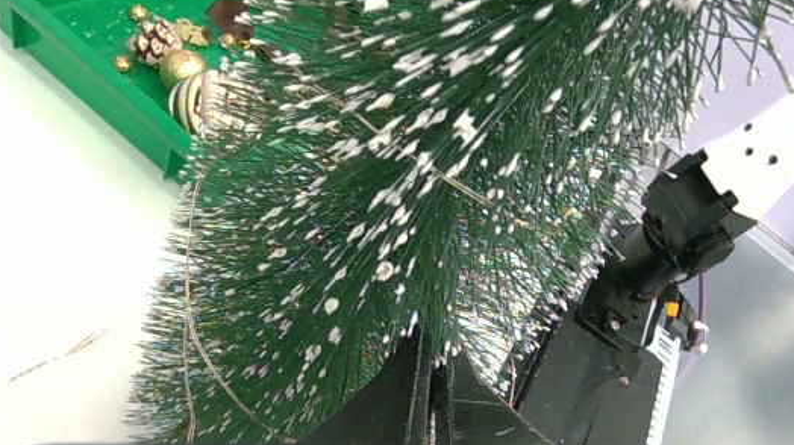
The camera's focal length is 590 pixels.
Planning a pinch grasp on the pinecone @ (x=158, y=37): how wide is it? 37 mm.
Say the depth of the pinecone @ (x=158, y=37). 464 mm.
